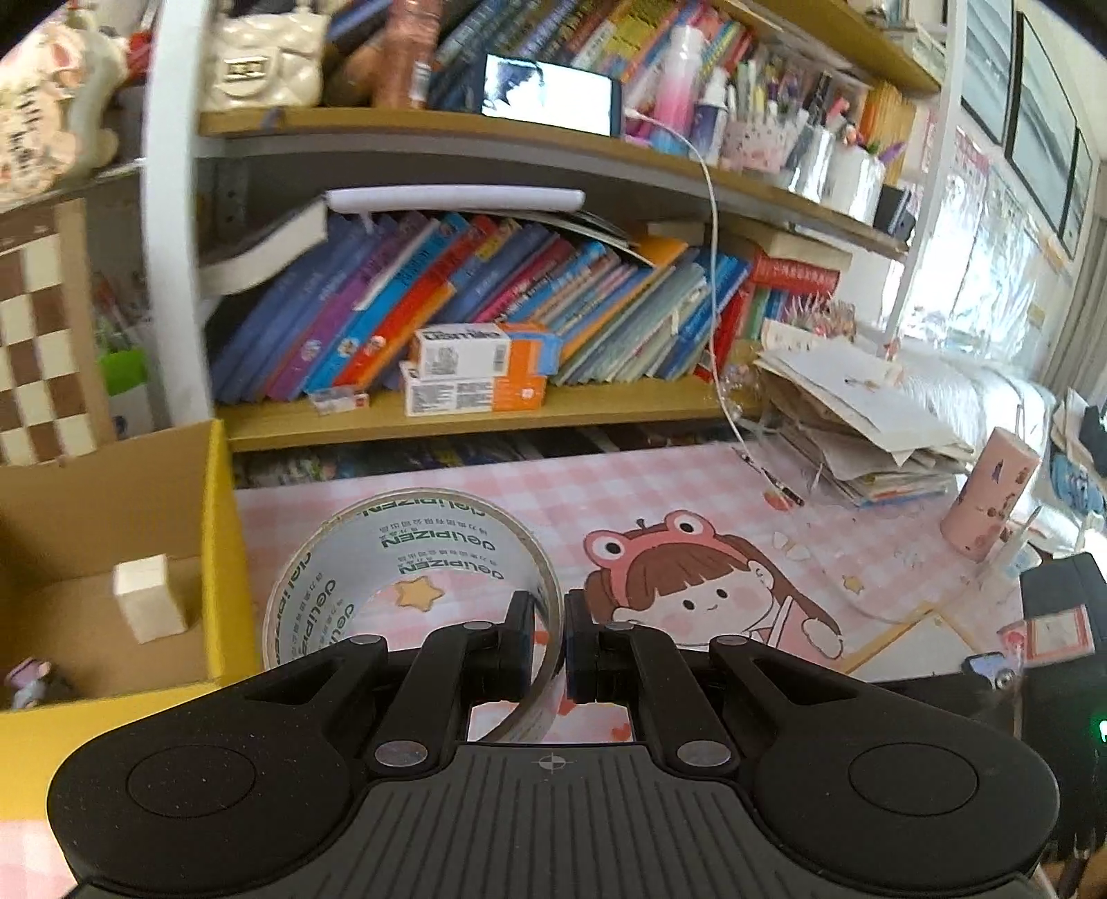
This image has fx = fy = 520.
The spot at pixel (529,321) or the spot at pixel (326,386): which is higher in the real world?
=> the spot at pixel (529,321)
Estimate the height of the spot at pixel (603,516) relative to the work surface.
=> 0.0 centimeters
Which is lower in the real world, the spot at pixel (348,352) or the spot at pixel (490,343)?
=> the spot at pixel (348,352)
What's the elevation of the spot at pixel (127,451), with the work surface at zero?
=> 11.1 centimeters
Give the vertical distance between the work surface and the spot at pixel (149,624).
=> 2.2 centimeters
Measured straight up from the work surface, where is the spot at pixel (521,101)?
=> 35.4 centimeters
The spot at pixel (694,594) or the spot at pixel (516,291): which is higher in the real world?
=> the spot at pixel (516,291)
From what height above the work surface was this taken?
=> 28.8 centimeters
